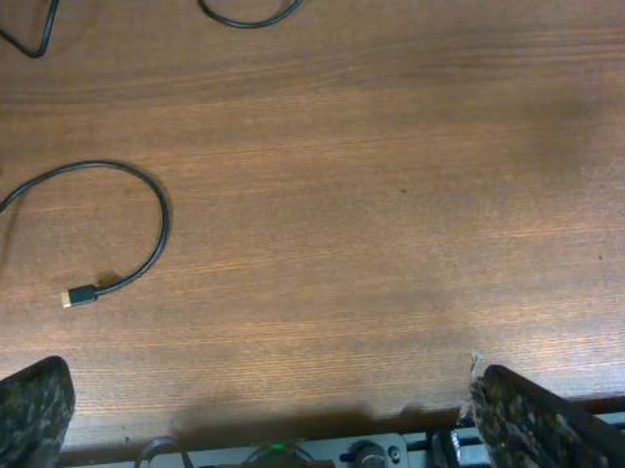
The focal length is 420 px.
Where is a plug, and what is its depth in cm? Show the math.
Location: (81, 294)
Endpoints: (61, 300), (96, 292)
Span in the image = sqrt((96 - 61)**2 + (300 - 292)**2) = 36 px
True span ~ 3.0 cm
Distance from the camera = focal length * true span / span in the image = 420 * 3.0 / 36 = 35.0 cm
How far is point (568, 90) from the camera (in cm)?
41.5
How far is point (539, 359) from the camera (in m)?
0.36
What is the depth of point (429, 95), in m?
0.41
